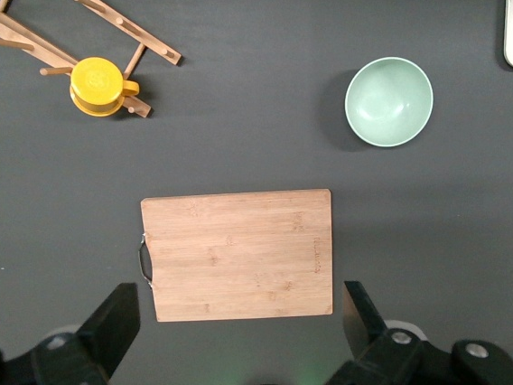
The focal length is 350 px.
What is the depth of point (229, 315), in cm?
65.2
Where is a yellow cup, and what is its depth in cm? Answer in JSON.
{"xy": [99, 87], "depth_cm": 47.8}
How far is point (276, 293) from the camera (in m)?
0.641
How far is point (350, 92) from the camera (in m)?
0.548
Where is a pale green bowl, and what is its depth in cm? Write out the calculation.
Position in the image: (390, 95)
Edge pixels: (388, 57), (388, 146)
Span in the image = 146 - 57 = 89 px
Real span ≈ 13.7 cm
Distance = focal length · real span / span in the image = 350 · 13.7 / 89 = 53.9 cm
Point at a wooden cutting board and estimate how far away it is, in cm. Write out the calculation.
Position in the image: (236, 256)
Edge pixels: (151, 260), (331, 251)
Span in the image = √((331 - 151)² + (260 - 251)²) = 180 px
Real span ≈ 32.5 cm
Distance = focal length · real span / span in the image = 350 · 32.5 / 180 = 63.2 cm
